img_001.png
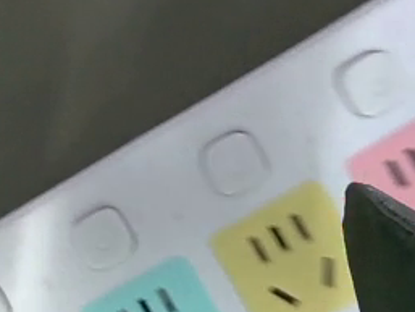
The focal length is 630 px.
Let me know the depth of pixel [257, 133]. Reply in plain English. It's roughly 166 mm from the lens.
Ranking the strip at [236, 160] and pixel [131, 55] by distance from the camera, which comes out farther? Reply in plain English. Pixel [131, 55], by depth.
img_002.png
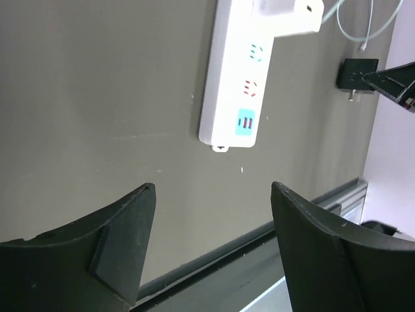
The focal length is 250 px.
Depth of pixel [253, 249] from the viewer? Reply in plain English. The camera is 456 mm from pixel [253, 249].
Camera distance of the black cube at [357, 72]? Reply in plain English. Estimated at 497 mm.
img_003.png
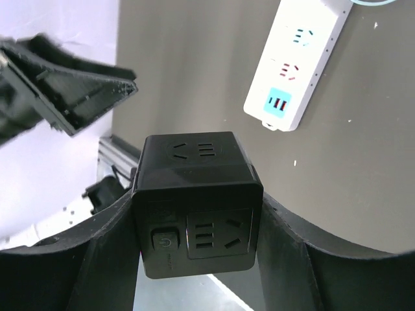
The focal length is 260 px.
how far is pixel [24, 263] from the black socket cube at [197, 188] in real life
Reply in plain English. Around 69 mm.
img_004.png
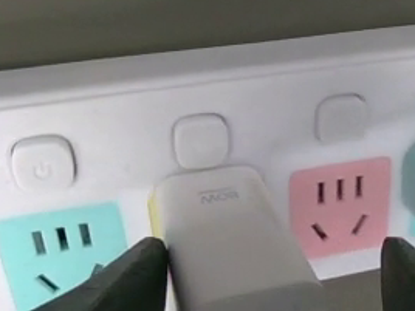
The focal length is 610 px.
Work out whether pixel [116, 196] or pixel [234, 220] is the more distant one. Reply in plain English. Pixel [116, 196] is the more distant one.
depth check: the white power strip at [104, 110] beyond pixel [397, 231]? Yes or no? no
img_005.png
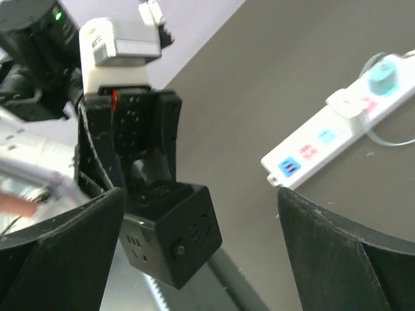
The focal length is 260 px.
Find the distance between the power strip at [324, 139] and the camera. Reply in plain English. Somewhere near 444 mm.
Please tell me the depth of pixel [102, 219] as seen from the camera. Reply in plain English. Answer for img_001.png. Roughly 169 mm from the viewpoint.
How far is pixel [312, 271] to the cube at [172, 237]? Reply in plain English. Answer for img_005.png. They're about 100 mm apart.
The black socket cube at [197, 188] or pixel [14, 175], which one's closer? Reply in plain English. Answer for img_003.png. The black socket cube at [197, 188] is nearer the lens.
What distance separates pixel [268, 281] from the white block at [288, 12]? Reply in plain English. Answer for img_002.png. Just about 480 mm.
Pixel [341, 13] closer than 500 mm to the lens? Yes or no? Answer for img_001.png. yes
